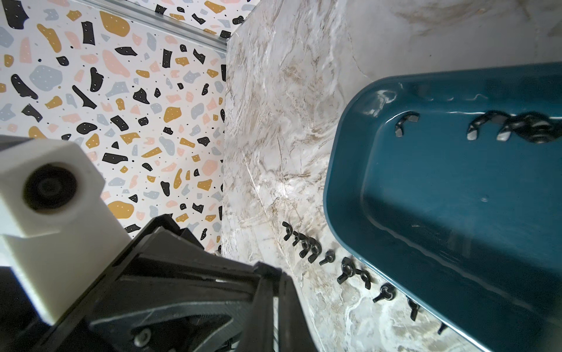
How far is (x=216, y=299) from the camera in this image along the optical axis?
0.089 metres

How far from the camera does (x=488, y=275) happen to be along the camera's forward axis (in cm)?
16.8

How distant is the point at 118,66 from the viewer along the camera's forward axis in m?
0.570

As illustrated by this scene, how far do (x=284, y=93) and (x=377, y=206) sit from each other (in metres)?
0.277

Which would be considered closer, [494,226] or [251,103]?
[494,226]

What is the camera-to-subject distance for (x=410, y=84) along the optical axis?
17.6 centimetres

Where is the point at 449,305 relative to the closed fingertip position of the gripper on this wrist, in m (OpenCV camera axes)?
(0.134, 0.044, 0.057)

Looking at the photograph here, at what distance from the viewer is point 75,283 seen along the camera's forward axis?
0.100 metres

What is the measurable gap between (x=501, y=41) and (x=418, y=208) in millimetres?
149

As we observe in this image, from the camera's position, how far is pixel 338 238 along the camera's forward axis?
220 mm

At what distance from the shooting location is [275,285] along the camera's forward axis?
0.297 ft

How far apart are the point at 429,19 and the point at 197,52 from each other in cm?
68.4

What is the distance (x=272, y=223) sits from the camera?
449 millimetres

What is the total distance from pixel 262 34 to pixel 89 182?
507 millimetres

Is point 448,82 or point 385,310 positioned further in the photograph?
point 385,310

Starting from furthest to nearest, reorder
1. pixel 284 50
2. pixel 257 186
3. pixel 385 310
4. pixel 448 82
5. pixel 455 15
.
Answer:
pixel 257 186, pixel 284 50, pixel 385 310, pixel 455 15, pixel 448 82

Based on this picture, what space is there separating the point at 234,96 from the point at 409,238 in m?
0.567

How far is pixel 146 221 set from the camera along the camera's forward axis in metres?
0.657

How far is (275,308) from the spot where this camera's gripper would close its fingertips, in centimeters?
1.0

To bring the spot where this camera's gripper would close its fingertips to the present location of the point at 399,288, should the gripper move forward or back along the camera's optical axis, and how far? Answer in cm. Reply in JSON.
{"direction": "forward", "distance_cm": 7.1}

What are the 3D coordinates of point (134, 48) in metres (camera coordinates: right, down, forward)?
(-0.423, -0.349, 0.585)

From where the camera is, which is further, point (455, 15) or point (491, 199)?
point (455, 15)

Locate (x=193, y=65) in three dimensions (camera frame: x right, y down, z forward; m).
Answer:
(-0.288, -0.349, 0.676)

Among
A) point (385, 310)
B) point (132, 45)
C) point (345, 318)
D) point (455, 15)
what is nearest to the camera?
point (455, 15)

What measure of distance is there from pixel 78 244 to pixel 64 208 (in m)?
0.026

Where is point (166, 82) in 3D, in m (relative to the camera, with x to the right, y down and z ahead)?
(-0.359, -0.278, 0.640)

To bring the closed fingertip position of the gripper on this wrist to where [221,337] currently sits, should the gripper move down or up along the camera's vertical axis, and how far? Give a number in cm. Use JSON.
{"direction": "down", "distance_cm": 2.7}
